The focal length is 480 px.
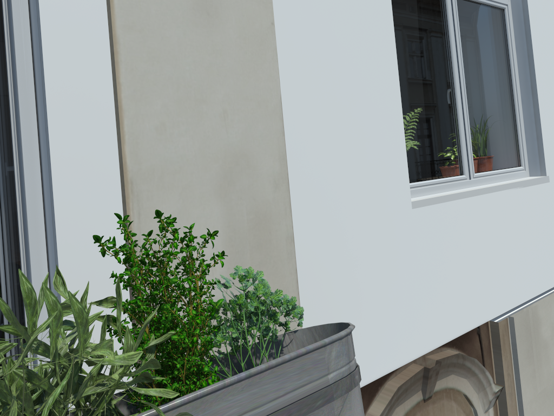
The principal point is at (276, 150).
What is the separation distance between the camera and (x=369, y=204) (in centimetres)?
224

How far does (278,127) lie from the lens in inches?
72.2

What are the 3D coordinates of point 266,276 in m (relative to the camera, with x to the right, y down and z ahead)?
(-0.04, 0.46, 1.74)

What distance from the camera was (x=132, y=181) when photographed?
1466mm

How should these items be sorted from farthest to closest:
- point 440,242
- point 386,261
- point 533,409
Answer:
point 533,409 → point 440,242 → point 386,261

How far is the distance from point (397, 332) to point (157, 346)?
1985mm

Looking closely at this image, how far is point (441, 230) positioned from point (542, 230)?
3.93 feet

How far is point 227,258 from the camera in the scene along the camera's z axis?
165 centimetres

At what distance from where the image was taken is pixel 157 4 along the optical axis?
1.57 m

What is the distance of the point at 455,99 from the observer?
301cm

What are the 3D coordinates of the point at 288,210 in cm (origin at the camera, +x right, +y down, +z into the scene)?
(4, 23, 183)

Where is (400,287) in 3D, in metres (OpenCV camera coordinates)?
(0.61, 0.67, 2.33)

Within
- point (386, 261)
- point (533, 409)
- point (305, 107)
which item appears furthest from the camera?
point (533, 409)

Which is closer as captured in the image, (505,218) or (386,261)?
(386,261)

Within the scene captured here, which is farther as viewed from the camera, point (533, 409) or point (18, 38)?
point (533, 409)

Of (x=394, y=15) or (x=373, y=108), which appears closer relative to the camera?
(x=373, y=108)

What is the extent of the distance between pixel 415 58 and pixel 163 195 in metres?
1.85

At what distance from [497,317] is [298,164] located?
5.97ft

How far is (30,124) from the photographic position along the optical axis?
4.91 ft

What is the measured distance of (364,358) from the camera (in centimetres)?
214

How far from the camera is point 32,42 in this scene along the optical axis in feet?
5.02

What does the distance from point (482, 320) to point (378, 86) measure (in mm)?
1512

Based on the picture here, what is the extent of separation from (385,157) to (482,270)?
1047 mm
